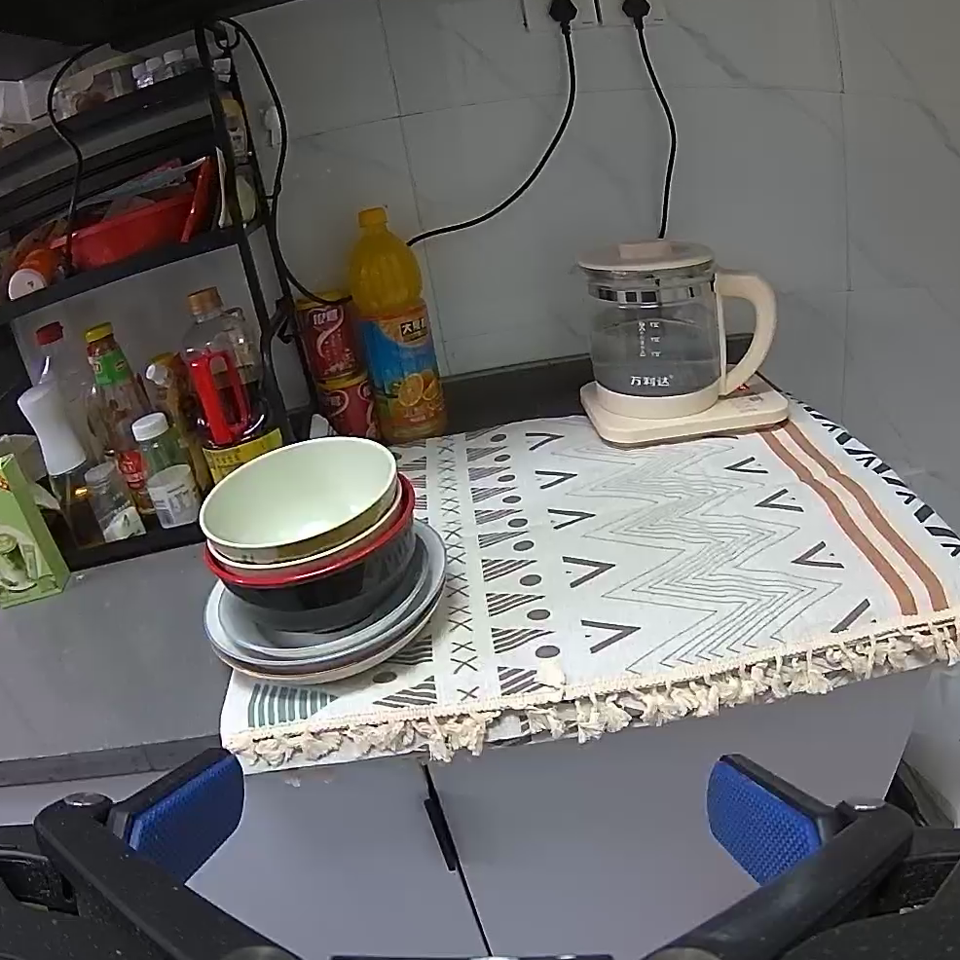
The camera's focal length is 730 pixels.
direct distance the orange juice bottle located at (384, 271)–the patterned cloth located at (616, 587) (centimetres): 44.4
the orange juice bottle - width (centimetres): 8.1
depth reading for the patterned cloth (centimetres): 58.6
